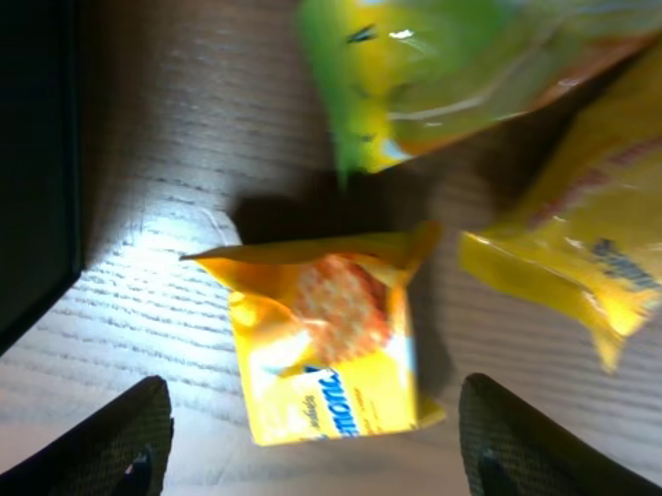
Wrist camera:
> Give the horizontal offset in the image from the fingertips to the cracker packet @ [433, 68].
Right by 0.023m.
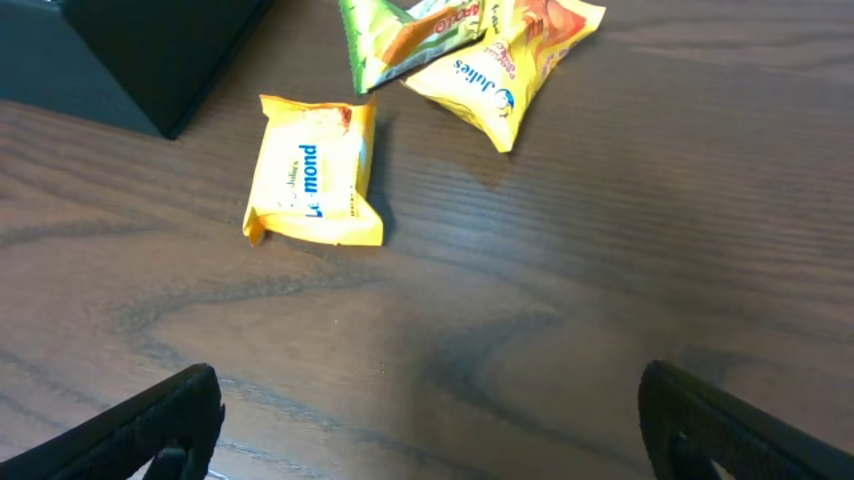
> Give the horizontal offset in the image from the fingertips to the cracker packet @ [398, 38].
Left by 0.014m.
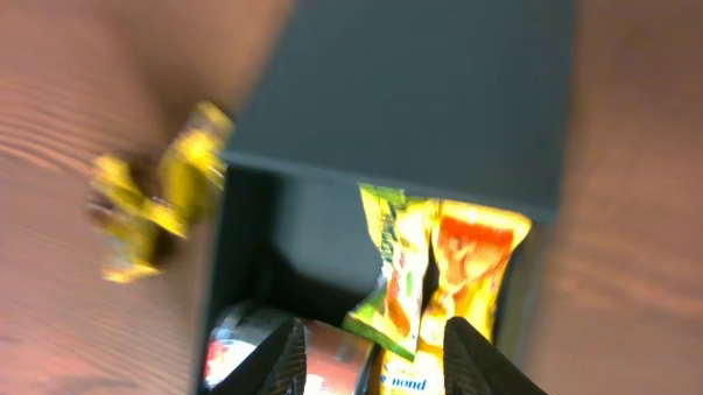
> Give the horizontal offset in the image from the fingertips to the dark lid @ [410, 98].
Right by 0.025m.
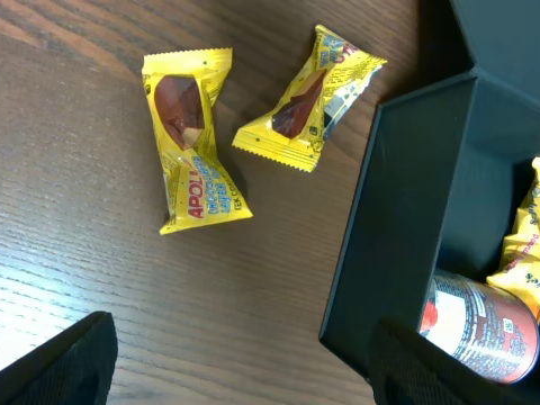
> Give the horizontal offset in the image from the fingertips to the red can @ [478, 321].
Right by 0.143m.
